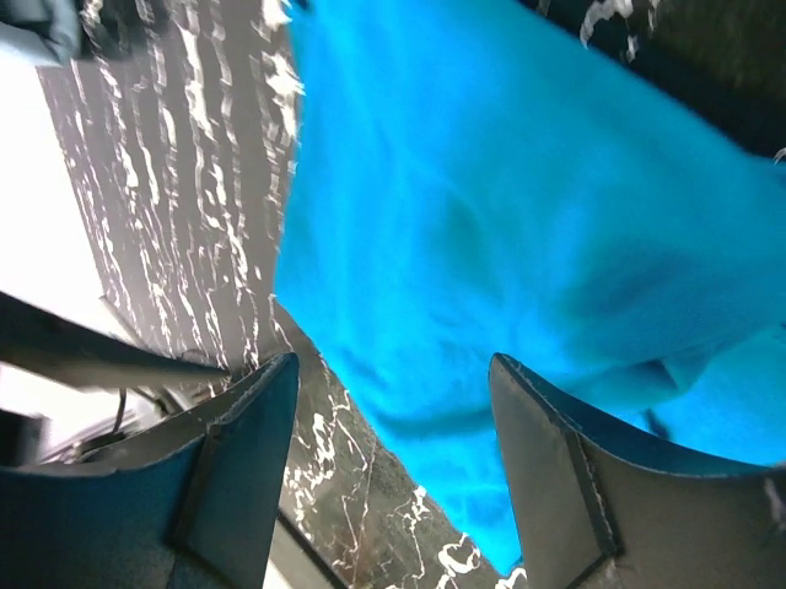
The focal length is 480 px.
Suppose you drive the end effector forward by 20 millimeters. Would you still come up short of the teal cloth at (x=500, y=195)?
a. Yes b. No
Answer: a. Yes
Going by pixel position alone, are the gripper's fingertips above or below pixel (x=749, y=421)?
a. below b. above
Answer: b. above
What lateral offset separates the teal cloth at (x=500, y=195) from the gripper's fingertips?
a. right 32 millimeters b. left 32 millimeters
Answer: a. right 32 millimeters
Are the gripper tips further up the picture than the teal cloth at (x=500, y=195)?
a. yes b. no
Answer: b. no
